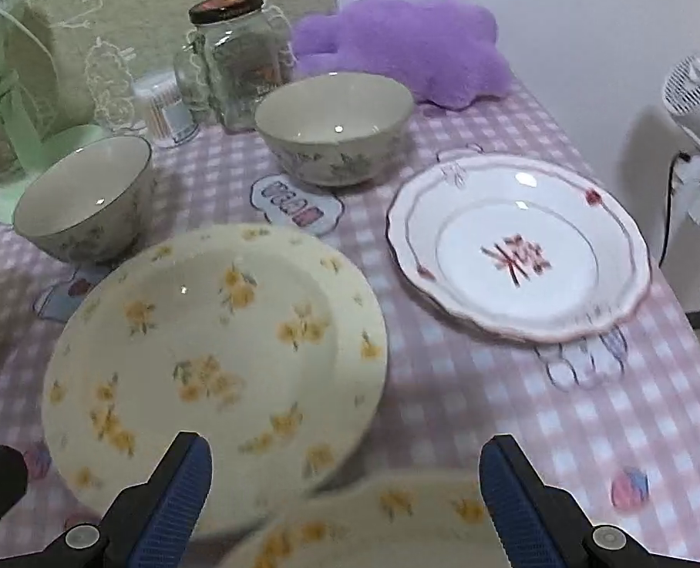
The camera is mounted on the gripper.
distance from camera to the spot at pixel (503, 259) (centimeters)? Approximately 31.2 centimeters.
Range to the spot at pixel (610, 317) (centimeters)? Approximately 24.0 centimeters.
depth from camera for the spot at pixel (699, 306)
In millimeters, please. Approximately 996 millimeters.
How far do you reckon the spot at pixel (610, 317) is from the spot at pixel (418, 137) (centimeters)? Approximately 26.0 centimeters.
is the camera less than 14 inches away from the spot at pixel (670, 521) Yes.
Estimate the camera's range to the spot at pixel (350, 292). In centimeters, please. Approximately 26.8 centimeters.
